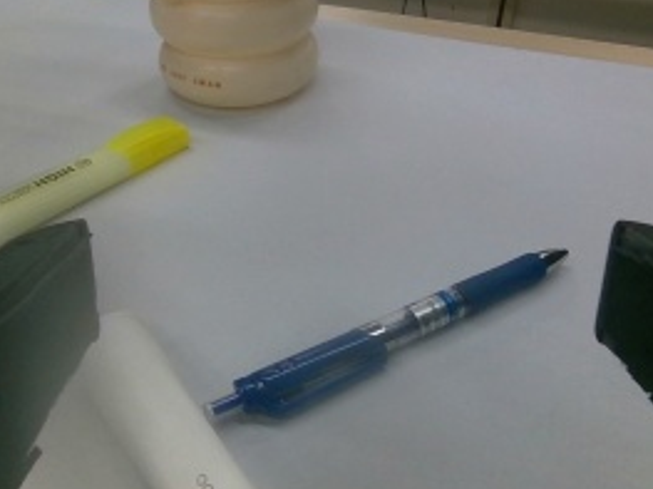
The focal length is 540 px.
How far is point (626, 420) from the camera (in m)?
0.16
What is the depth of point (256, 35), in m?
0.30
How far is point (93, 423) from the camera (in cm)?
16.5
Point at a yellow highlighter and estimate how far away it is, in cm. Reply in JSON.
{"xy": [6, 214], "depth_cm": 23.1}
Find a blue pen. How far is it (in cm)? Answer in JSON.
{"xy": [299, 381], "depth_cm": 16.8}
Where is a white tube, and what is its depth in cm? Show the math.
Position in the image: (152, 418)
Endpoints: (124, 445), (192, 400)
Span in pixels = √((192 - 124)² + (445 - 400)²) = 82 px
True span ≈ 2.2 cm
Distance from the camera = focal length · true span / span in pixels = 540 · 2.2 / 82 = 14.5 cm
